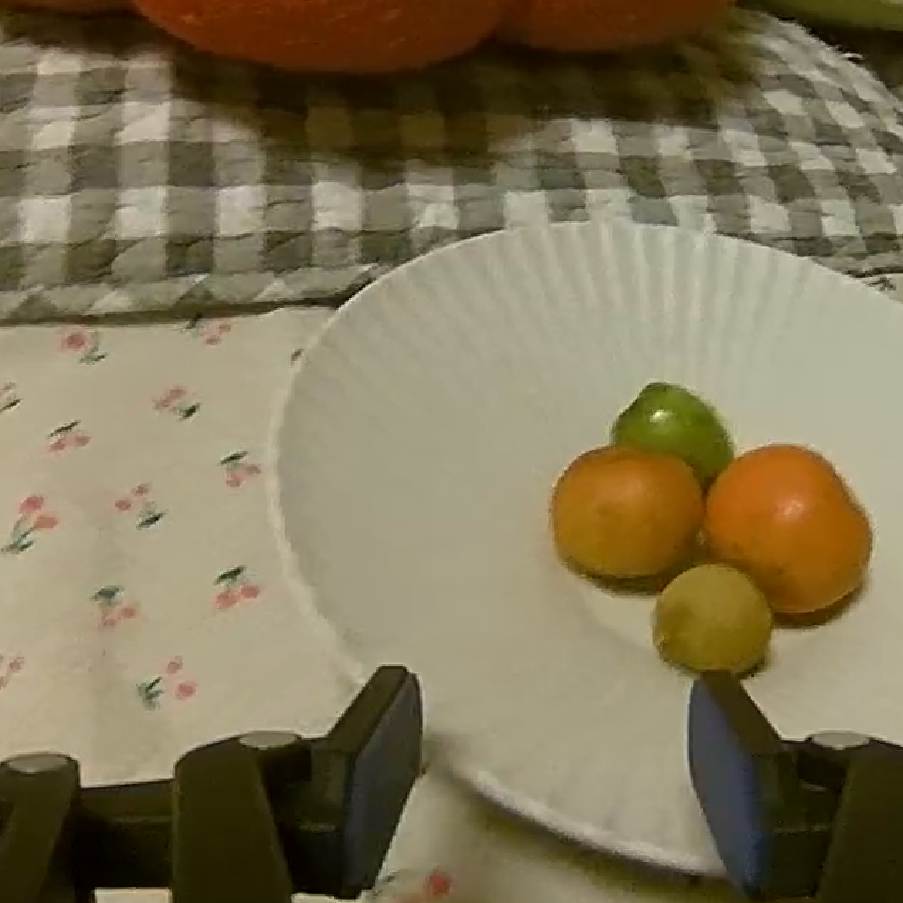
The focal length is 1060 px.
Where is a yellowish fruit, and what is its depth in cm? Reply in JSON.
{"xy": [712, 615], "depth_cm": 23.4}
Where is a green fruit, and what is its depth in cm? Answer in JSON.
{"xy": [673, 426], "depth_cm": 27.4}
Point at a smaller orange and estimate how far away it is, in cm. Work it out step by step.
Location: (622, 511)
Opposite edges: (550, 503), (700, 531)
Apparent span = √((700 − 550)² + (531 − 503)²) = 153 px
Actual span ≈ 3.7 cm
Distance = focal length × actual span / apparent span = 1060 × 3.7 / 153 = 25.6 cm
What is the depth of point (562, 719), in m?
0.212
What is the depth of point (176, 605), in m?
0.238
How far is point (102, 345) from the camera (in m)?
0.301
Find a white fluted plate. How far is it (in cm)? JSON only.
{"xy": [457, 372], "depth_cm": 28.1}
